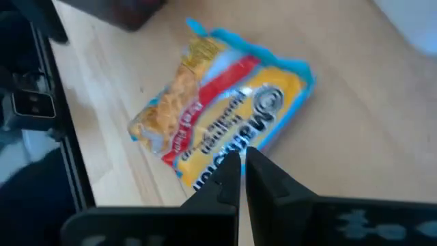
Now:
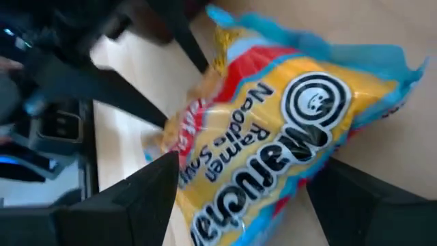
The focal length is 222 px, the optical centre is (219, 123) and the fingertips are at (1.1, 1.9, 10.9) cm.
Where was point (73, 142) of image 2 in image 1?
[49, 119]
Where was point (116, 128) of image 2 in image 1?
[90, 102]
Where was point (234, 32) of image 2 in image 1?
[209, 41]
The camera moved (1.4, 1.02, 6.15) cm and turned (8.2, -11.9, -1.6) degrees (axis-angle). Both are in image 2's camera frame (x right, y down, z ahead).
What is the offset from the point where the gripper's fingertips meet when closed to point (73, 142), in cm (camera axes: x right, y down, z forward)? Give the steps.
Match in image 1: (49, 119)
Lens distortion: small
Corrected for the turn = (49, 119) rotated by (-8.2, 11.9, 1.6) degrees = (112, 146)
Disparity in x = 112 − 73 = 39 px
Pixels from centre = 112 − 219 = -107 px
Depth = (focal length × move right − pixels from centre × move ahead) ÷ disparity = (222 × 1.4 − (-107) × 6.15) ÷ 39 = (310.8 − (-658.05)) ÷ 39 = 968.85 ÷ 39 = 24.8 cm
Right of the camera = (x − centre x) × depth ÷ focal length = (73 − 219) × 24.8 ÷ 222 = -16.3 cm
Down from the camera = (y − centre y) × depth ÷ focal length = (142 − 123) × 24.8 ÷ 222 = 2.1 cm
Offset = (right, down, depth) − fingertips = (-16.3, 2.1, 24.8) − (1.1, 1.9, 10.9) = (-17.4, 0.2, 13.9) cm
If I closed now, would that point be between the fingertips? no
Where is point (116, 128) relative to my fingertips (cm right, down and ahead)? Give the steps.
Match in image 1: (90, 102)
Lens distortion: small
Corrected for the turn = (90, 102) rotated by (-8.2, 11.9, 1.6) degrees = (146, 132)
Disparity in x = 146 − 116 = 30 px
Pixels from centre = 146 − 219 = -73 px
Depth = (focal length × move right − pixels from centre × move ahead) ÷ disparity = (222 × 1.4 − (-73) × 6.15) ÷ 30 = (310.8 − (-448.95)) ÷ 30 = 759.75 ÷ 30 = 25.3 cm
Right of the camera = (x − centre x) × depth ÷ focal length = (116 − 219) × 25.3 ÷ 222 = -11.7 cm
Down from the camera = (y − centre y) × depth ÷ focal length = (128 − 123) × 25.3 ÷ 222 = 0.6 cm
Offset = (right, down, depth) − fingertips = (-11.7, 0.6, 25.3) − (1.1, 1.9, 10.9) = (-12.8, -1.3, 14.4) cm
If I closed now, would that point be between the fingertips? no
